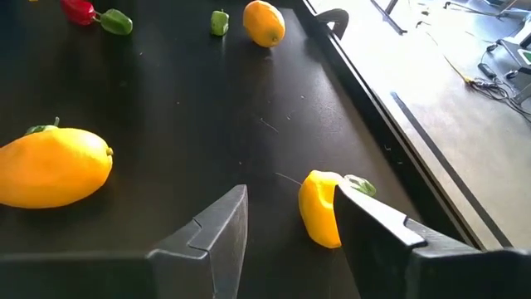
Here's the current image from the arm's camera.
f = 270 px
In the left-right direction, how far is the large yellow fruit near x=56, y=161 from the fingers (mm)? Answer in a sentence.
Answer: Lining my fingers up with the large yellow fruit near x=56, y=161 takes a sideways move of 160mm left.
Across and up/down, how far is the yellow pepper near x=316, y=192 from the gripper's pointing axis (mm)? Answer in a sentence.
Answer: The sideways and vertical offset from the gripper's axis to the yellow pepper near x=316, y=192 is 29mm right and 60mm down.
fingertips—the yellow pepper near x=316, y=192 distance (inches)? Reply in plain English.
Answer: Straight-line range from the fingertips to the yellow pepper near x=316, y=192: 5.1in.
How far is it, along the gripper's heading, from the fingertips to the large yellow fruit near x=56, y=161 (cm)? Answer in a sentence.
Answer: To be level with the large yellow fruit near x=56, y=161, the gripper must still advance 7.4cm.
